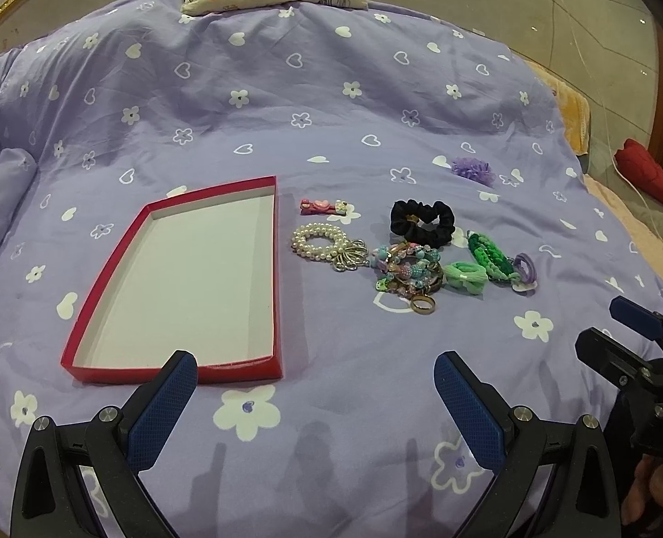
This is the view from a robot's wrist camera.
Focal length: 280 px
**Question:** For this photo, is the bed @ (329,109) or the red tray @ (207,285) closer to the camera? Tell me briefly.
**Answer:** The red tray is closer to the camera.

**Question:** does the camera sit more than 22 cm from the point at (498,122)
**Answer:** yes

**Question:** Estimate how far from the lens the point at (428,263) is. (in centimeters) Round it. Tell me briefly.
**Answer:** It's roughly 28 cm from the lens.

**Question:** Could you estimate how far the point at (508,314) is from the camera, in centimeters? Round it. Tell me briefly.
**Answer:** About 22 cm.

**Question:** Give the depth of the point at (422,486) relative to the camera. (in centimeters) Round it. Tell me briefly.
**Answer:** Roughly 12 cm from the viewpoint.

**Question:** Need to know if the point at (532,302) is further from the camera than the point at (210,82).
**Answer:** no

